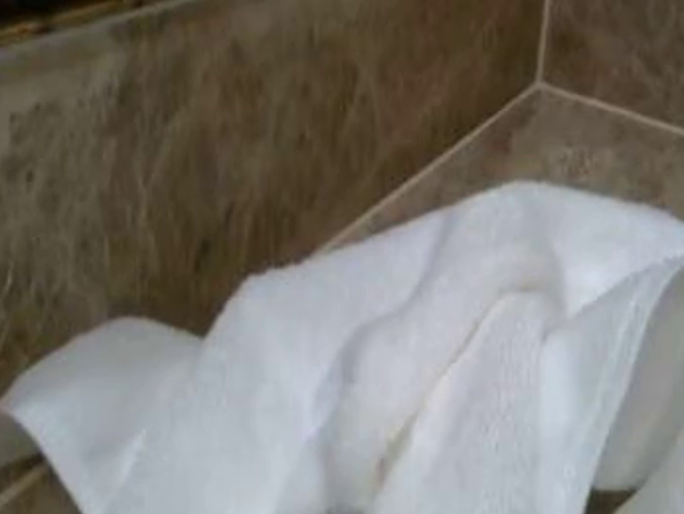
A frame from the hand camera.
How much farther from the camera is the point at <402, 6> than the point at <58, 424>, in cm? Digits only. 16.5
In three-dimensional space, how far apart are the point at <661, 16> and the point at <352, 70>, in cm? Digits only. 28.0
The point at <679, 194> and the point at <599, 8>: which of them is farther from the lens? point at <599, 8>
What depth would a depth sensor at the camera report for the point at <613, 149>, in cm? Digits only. 46.2
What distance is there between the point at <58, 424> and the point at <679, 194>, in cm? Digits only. 37.9
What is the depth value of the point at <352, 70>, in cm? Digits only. 36.0
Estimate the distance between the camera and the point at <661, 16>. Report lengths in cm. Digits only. 49.0
